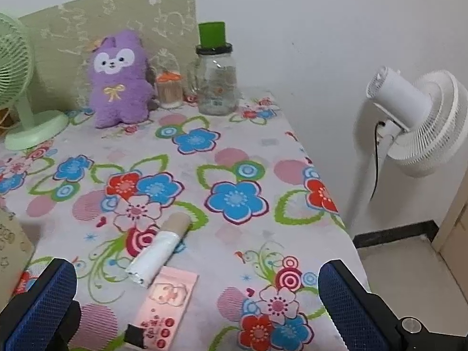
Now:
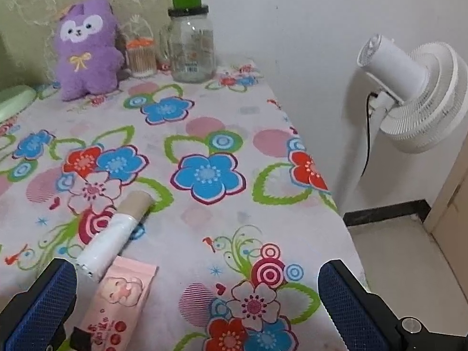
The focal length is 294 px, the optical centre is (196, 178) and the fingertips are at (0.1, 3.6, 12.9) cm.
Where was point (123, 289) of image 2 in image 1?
[170, 292]
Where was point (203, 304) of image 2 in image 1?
[237, 304]
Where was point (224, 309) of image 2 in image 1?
[253, 308]
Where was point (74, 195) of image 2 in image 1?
[119, 215]
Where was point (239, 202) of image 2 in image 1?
[263, 222]
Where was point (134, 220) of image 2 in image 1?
[177, 237]
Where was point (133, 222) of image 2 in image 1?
[176, 238]
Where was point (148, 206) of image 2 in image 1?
[187, 226]
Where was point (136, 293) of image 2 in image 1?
[182, 296]
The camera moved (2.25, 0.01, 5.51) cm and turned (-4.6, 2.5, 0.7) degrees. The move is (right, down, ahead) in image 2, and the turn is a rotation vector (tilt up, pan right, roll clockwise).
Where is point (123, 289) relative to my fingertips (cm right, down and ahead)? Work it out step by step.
In image 1: (170, 292)
Lens distortion: too large to triangulate
Depth: about 21.2 cm
Right of the camera: about -5.7 cm
Down from the camera: about 8.6 cm
From the fingertips = (right, down, depth) - fingertips = (-5.7, 8.6, 21.2) - (0.1, 3.6, 12.9) = (-5.8, 5.0, 8.3) cm
If I closed now, would that point be between the fingertips? no
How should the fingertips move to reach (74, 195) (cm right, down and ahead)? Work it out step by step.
In image 1: (119, 215)
Lens distortion: too large to triangulate
Depth: about 31.2 cm
Right of the camera: about -13.8 cm
Down from the camera: about 1.9 cm
From the fingertips = (right, down, depth) - fingertips = (-13.8, 1.9, 31.2) - (0.1, 3.6, 12.9) = (-13.9, -1.7, 18.3) cm
If I closed now, would that point be between the fingertips? no
